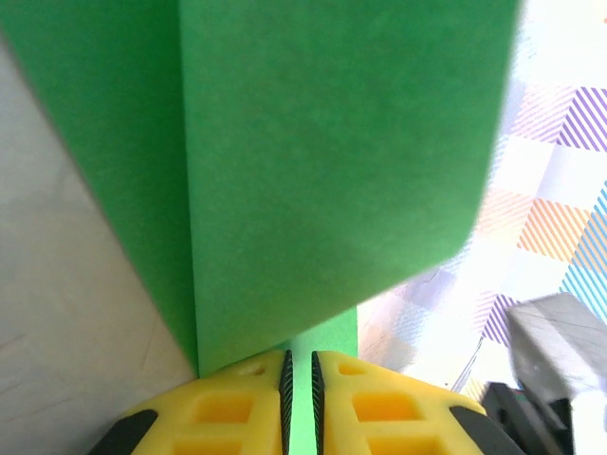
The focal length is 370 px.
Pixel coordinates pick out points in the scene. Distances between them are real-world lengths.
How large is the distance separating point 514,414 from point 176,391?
0.153 meters

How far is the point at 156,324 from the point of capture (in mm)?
62

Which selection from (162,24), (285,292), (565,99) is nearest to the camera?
(162,24)

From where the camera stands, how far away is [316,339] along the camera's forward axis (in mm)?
98

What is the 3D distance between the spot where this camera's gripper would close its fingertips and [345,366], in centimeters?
1.7

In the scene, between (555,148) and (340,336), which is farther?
(555,148)

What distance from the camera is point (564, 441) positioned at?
145mm

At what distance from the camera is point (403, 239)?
63mm

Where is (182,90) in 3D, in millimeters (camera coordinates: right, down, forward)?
(-15, -18, 50)

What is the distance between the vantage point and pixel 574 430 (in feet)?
0.392

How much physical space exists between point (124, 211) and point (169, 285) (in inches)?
0.63

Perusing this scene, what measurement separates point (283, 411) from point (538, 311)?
4.03 inches

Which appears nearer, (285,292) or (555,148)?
(285,292)

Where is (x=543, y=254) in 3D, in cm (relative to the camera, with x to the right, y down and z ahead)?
(39.0, 4.1, 58.5)

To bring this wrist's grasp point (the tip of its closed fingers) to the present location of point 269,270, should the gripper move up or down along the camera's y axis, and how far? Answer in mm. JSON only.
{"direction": "up", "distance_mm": 28}

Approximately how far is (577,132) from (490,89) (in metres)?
0.635

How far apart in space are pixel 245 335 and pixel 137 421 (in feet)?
0.075

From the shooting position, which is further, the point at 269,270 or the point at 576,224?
the point at 576,224

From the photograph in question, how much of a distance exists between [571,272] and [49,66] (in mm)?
697

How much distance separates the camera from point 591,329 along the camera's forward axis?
11.7cm

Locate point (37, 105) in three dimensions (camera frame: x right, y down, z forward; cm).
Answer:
(-2.8, -1.3, 3.9)

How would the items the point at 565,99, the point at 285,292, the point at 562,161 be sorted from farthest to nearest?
the point at 562,161 → the point at 565,99 → the point at 285,292

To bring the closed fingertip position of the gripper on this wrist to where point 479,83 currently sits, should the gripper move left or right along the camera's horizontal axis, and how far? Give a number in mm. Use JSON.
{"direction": "right", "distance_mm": 25}

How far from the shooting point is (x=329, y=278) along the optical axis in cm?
6.6

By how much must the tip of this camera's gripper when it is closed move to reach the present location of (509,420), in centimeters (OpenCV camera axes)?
(8.9, 4.6, 6.4)

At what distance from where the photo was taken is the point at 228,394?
0.070m

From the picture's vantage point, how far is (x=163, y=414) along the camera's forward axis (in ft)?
0.203
